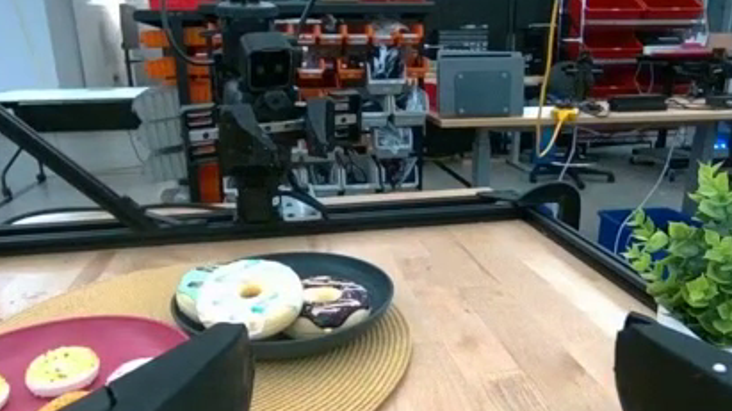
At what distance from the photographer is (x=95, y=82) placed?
183.48 inches

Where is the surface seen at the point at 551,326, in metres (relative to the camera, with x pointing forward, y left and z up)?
(0.504, -0.165, -0.108)

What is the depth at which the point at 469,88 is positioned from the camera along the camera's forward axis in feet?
7.939

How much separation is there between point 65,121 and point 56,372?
14.457ft

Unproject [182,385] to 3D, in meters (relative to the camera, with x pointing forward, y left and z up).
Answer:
(0.074, 0.024, -0.023)

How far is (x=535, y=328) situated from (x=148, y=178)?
3.169m

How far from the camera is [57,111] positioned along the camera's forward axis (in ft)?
13.983

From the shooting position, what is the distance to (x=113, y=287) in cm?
60.9

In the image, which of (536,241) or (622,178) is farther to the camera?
(622,178)

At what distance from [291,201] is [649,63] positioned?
3.330 meters

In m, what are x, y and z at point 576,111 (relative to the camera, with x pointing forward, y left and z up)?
(2.582, -0.941, 0.420)

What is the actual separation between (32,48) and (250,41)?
466.1 cm

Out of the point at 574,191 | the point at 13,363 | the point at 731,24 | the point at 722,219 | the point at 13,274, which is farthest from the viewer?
the point at 731,24

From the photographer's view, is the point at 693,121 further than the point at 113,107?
No

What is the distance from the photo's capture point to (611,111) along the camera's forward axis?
267.7 centimetres

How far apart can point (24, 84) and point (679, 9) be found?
4.638 m

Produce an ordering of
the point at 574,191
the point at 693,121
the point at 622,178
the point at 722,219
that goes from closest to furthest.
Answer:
1. the point at 722,219
2. the point at 574,191
3. the point at 693,121
4. the point at 622,178

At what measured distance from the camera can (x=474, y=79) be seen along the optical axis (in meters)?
2.411

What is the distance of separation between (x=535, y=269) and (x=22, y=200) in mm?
3305

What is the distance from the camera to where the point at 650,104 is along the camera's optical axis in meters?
2.834

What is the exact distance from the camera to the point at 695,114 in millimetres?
2648

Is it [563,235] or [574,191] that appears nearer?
[563,235]

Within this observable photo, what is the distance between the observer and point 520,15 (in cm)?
399.0
